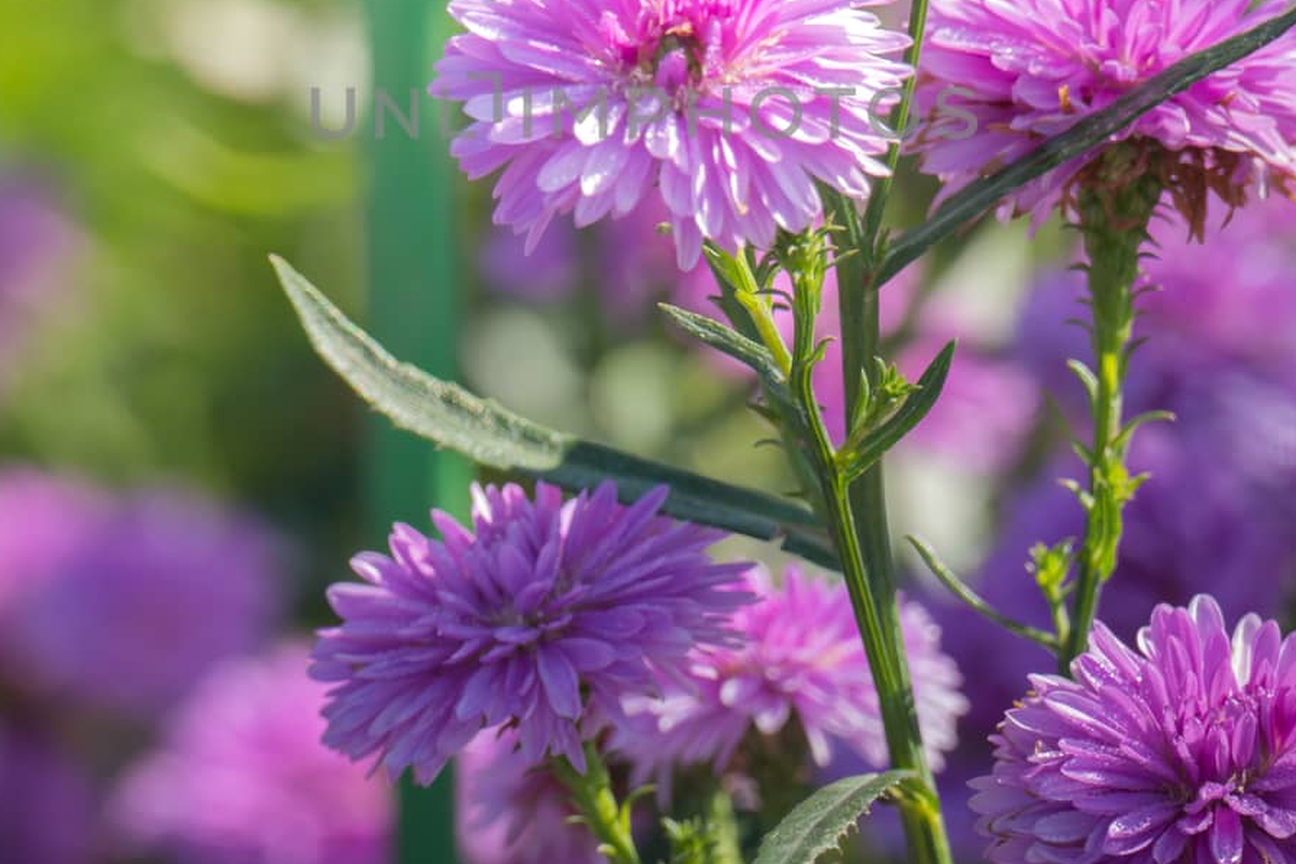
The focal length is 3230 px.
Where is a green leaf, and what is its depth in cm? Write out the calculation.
Position in the image: (533, 440)
Edges: (274, 268), (834, 560)
Span in pixels = √((834 − 274)² + (560 − 268)²) = 632 px
Real span ≈ 5.2 cm
Depth = focal length × real span ÷ span in pixels = 3230 × 5.2 ÷ 632 = 26.6 cm
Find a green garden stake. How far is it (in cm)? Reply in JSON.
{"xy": [410, 333], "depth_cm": 38.5}
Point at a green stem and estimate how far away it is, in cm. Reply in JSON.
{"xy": [1104, 476], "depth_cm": 27.3}
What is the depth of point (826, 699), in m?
0.28
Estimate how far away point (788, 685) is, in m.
0.28
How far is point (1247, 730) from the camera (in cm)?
25.2
